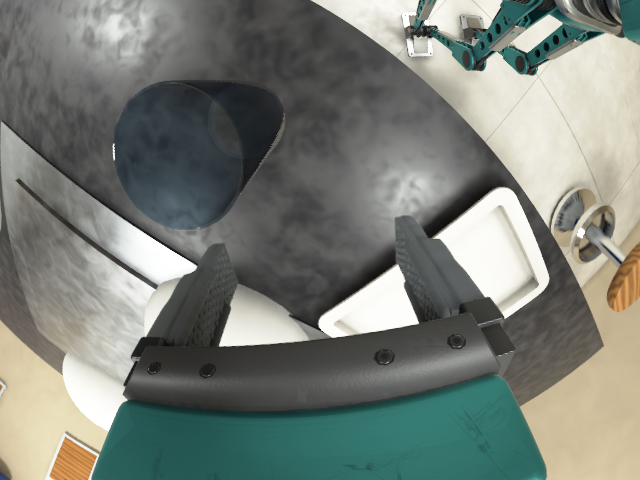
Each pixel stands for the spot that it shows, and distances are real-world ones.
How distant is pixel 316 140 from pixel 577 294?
2.136 ft

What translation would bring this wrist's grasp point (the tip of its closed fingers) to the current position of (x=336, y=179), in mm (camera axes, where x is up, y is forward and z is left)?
(81, 180, -25)

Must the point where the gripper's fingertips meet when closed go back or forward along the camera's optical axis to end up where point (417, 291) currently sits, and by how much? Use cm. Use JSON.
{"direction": "back", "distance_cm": 3.8}

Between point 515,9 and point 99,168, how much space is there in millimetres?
830

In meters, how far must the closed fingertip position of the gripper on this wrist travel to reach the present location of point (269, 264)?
0.268

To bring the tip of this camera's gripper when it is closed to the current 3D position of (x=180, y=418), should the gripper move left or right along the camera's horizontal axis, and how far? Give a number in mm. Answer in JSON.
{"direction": "left", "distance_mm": 26}

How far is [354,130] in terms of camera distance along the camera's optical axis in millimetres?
300

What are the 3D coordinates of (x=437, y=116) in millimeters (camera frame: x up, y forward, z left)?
(145, 282, -138)

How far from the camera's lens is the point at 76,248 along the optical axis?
1.304ft

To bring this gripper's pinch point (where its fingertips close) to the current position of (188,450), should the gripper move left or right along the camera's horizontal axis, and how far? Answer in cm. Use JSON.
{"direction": "left", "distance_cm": 2.2}

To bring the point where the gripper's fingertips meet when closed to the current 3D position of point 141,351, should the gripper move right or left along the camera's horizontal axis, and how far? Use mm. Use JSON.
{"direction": "left", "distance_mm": 58}

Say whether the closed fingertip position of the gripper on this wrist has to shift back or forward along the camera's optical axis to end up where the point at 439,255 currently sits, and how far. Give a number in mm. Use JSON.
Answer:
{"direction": "back", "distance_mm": 49}

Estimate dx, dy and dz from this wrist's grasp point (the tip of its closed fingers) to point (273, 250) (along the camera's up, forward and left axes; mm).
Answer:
(-9, 242, 63)

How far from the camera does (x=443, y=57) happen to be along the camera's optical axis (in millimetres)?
951

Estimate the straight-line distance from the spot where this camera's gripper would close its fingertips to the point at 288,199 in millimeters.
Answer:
210

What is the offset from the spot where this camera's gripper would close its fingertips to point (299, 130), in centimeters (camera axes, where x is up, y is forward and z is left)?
(13.4, 14.9, 1.9)

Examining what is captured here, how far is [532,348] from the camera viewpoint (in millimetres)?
529

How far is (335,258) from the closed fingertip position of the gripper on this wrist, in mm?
247

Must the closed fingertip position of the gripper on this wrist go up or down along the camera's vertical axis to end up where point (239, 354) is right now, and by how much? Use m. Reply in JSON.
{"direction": "down", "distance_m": 0.023}

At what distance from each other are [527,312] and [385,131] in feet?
1.585
